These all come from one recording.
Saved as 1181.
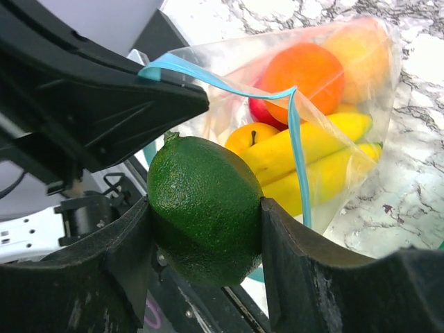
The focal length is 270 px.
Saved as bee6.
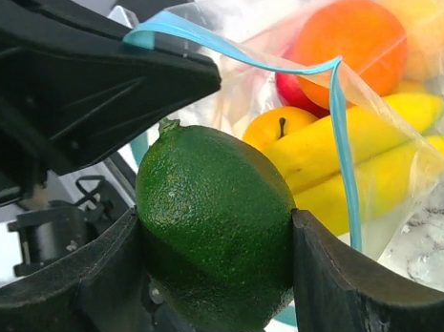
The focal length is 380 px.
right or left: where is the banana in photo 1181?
right
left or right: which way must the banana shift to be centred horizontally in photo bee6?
left
